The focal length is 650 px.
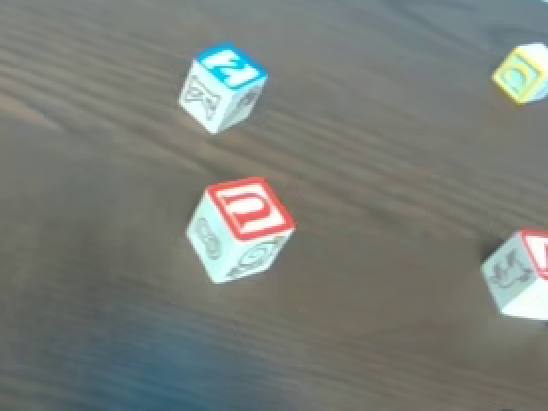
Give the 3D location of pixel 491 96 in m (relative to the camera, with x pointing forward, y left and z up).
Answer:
(0.479, -0.149, 0.076)

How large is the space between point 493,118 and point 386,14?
0.114 meters

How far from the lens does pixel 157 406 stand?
228mm

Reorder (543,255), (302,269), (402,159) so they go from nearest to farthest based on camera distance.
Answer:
(302,269) < (543,255) < (402,159)

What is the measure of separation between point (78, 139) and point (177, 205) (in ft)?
0.188

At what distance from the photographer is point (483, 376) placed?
0.301 meters

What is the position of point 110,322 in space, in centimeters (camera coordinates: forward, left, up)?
(24.2, 6.3, -4.5)

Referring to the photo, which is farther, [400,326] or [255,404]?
[400,326]

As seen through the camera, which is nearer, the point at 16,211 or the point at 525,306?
the point at 16,211

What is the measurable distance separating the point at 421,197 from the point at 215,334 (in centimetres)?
16.2

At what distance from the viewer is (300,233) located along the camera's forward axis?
0.315 m

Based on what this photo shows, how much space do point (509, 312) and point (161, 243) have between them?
17.5cm

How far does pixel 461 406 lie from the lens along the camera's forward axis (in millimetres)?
285

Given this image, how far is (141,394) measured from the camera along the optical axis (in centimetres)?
22.8

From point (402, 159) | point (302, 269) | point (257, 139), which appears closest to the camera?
point (302, 269)

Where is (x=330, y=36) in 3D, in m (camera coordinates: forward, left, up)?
(0.450, -0.036, 0.114)

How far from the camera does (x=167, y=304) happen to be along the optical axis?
0.258m

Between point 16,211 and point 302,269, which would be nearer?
point 16,211

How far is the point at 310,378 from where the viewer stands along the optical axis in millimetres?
263

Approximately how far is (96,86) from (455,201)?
208mm

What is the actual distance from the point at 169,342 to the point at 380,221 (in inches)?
5.59

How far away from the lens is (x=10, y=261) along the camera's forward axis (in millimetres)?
241

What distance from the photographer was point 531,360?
31.9 centimetres
